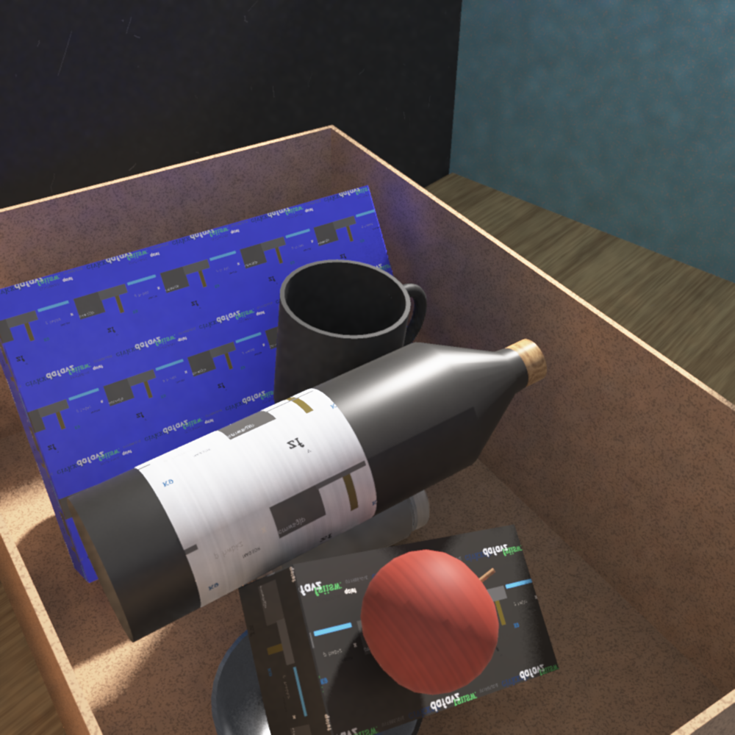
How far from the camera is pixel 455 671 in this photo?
1.524 ft

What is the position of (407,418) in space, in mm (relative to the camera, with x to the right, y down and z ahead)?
(24, 30, 556)

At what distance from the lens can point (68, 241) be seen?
2.563 feet

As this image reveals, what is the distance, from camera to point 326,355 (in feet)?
2.052

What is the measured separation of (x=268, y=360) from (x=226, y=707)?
0.254 m

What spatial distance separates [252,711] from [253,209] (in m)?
0.446

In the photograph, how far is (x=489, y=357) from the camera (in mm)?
611

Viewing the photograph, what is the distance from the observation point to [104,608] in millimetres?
706

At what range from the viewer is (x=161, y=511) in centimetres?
50.0

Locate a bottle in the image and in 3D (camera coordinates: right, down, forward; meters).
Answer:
(292, 477), at (-0.042, 0.061, 0.525)

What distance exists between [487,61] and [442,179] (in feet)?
0.556

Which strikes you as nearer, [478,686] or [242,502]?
[242,502]

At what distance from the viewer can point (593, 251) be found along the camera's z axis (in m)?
1.123

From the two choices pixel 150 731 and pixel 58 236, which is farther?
pixel 58 236

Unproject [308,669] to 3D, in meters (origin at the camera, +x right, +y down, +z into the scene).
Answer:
(-0.031, 0.157, 0.490)

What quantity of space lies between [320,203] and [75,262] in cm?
22.0

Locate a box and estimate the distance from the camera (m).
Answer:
[336, 658], 0.495 m

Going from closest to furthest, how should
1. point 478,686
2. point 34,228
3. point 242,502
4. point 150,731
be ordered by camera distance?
point 242,502
point 478,686
point 150,731
point 34,228

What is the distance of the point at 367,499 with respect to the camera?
1.806 ft
